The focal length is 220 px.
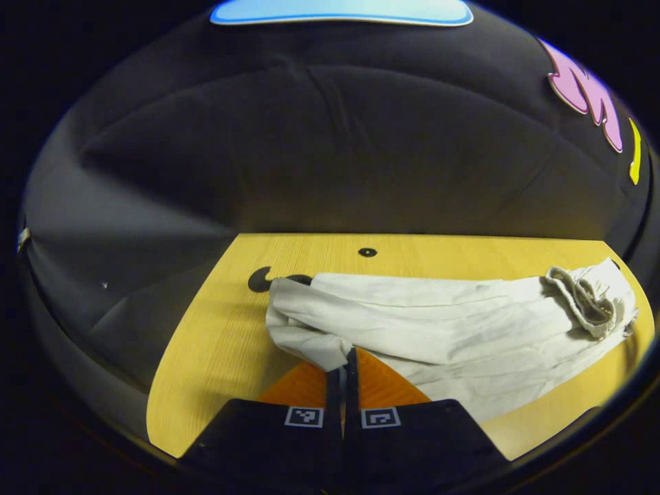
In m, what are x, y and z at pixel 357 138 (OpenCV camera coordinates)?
(0.027, -0.133, 0.209)

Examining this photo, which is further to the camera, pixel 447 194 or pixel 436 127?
pixel 447 194

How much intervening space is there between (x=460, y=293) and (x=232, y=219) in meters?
0.35

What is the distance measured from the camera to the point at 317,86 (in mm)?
157

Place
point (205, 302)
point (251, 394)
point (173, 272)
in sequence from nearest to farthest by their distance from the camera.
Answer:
1. point (251, 394)
2. point (205, 302)
3. point (173, 272)

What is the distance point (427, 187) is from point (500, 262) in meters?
0.20

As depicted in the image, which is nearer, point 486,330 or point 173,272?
point 486,330

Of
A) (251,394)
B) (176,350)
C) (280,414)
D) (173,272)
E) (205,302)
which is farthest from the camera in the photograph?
(173,272)

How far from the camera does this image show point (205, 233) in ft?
1.11

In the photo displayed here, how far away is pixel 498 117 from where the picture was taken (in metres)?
0.15

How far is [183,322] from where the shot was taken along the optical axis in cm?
21.3

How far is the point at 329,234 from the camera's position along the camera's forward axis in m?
0.36

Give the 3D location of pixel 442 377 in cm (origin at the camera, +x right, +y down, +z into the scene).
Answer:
(9.5, 12.8, 14.0)

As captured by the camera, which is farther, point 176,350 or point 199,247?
point 199,247

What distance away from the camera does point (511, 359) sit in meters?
0.13

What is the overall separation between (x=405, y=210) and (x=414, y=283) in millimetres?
126

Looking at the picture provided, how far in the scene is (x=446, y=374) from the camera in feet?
0.47

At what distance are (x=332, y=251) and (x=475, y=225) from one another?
247mm

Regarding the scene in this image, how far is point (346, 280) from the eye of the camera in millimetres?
247

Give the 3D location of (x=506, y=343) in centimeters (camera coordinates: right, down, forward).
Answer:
(18.0, 11.3, 15.1)

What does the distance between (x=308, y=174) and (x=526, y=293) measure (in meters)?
0.34

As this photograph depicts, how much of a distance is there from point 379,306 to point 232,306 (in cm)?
17.1

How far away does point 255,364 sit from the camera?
177 mm
